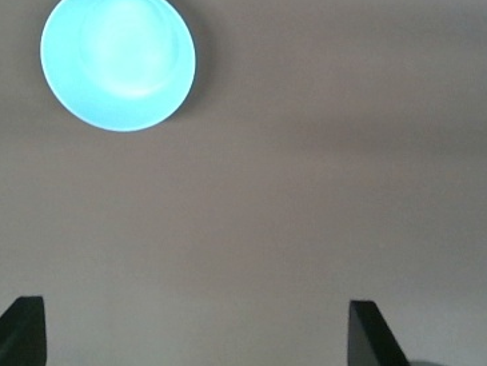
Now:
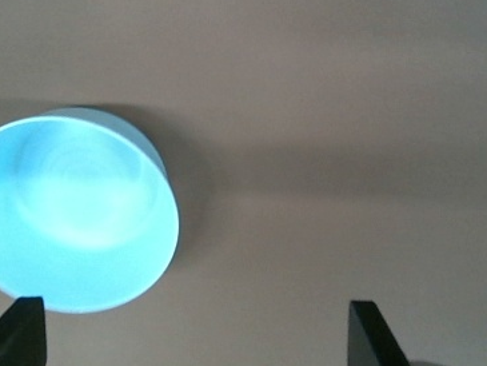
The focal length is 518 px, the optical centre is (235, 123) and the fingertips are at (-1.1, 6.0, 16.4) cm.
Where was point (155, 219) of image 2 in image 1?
[178, 71]
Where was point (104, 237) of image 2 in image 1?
[137, 87]
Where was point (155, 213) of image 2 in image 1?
[178, 67]
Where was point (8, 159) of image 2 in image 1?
[76, 26]
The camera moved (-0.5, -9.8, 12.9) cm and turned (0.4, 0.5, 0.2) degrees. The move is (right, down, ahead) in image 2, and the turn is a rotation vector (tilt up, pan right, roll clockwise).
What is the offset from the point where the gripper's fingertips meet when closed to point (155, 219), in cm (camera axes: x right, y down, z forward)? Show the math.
In image 1: (178, 71)
Lens distortion: small
Without the rotation = (178, 71) rotated by (-0.4, -0.5, -0.2) degrees = (173, 75)
Disparity in y = 75 − 219 = -144 px
Pixels from centre = 75 − 123 = -48 px
Depth = (focal length × move down − pixels from centre × move ahead) / disparity = (518 × (-9.8) − (-48) × 12.9) / (-144) = (-5076.4 − (-619.2)) / (-144) = -4457.2 / (-144) = 31.0 cm
Right of the camera = (x − centre x) × depth / focal length = (155 − 235) × 31.0 / 518 = -4.8 cm
Down from the camera = (y − centre y) × depth / focal length = (219 − 123) × 31.0 / 518 = 5.7 cm
Offset = (right, down, depth) − fingertips = (-4.8, 5.7, 31.0) − (-1.1, 6.0, 16.4) = (-3.7, -0.3, 14.6) cm
Between the fingers? no
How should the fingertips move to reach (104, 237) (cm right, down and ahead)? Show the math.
In image 1: (137, 87)
Lens distortion: small
Without the rotation = (137, 87) rotated by (-0.4, -0.5, -0.2) degrees = (132, 91)
Disparity in y = 91 − 237 = -146 px
Pixels from centre = 91 − 123 = -32 px
Depth = (focal length × move down − pixels from centre × move ahead) / disparity = (518 × (-9.8) − (-32) × 12.9) / (-146) = (-5076.4 − (-412.8)) / (-146) = -4663.6 / (-146) = 31.9 cm
Right of the camera = (x − centre x) × depth / focal length = (104 − 235) × 31.9 / 518 = -8.1 cm
Down from the camera = (y − centre y) × depth / focal length = (237 − 123) × 31.9 / 518 = 7.0 cm
Offset = (right, down, depth) − fingertips = (-8.1, 7.0, 31.9) − (-1.1, 6.0, 16.4) = (-7.0, 1.0, 15.5) cm
Between the fingers? no
